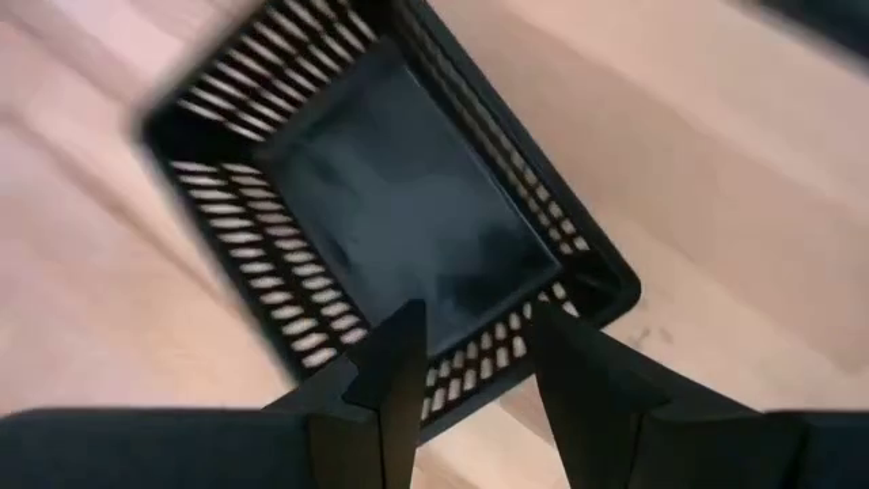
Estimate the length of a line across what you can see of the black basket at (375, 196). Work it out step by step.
True span ≈ 15.1 cm
Edges: (237, 26), (511, 386)
Span in pixels = √((511 - 237)² + (386 - 26)²) = 452 px
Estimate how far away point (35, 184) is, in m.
0.241
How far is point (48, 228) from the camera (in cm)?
24.0
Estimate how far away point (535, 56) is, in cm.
18.5
